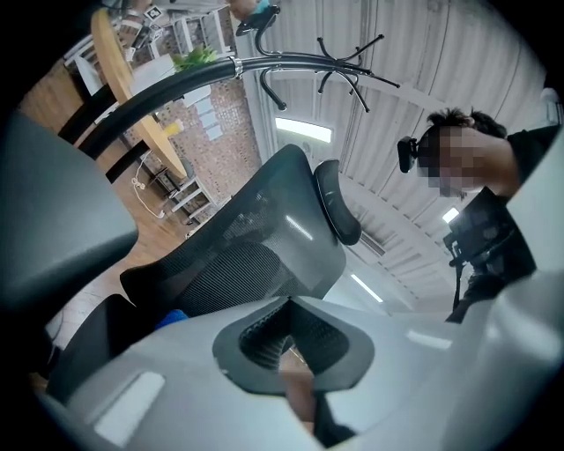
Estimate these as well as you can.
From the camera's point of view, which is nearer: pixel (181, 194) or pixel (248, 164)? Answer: pixel (181, 194)
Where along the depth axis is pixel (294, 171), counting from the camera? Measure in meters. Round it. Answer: 0.3
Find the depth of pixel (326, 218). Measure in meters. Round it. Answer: 0.5
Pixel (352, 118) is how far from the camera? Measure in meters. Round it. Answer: 1.5
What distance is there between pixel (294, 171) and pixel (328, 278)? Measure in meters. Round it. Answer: 0.4
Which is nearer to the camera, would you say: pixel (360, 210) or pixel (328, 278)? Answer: pixel (328, 278)
